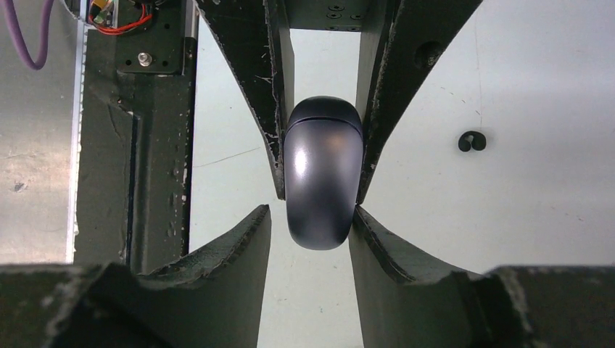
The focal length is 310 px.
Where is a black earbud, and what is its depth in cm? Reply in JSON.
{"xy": [473, 141], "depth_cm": 32.5}
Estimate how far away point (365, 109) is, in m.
0.110
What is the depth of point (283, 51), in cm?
9.8
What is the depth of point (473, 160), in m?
0.330
